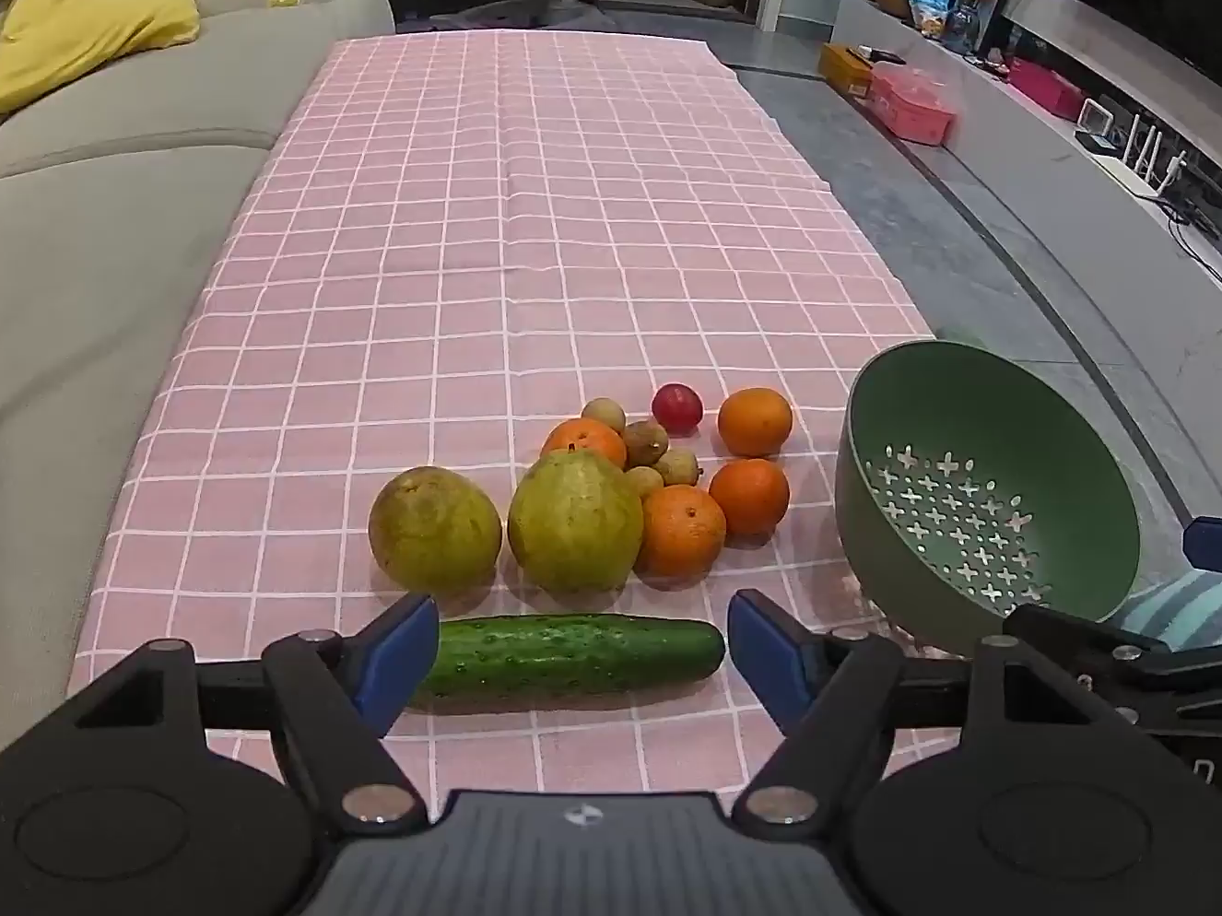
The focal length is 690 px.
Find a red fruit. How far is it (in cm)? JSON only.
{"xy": [676, 408], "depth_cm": 41.2}
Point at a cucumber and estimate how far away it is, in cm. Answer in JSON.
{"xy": [575, 655], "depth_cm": 28.3}
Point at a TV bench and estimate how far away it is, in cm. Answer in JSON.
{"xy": [1071, 166], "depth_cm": 138.4}
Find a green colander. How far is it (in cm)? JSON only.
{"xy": [985, 499], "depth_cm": 40.0}
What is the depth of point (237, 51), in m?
0.909
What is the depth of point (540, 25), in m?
2.143
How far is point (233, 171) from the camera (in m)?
0.653
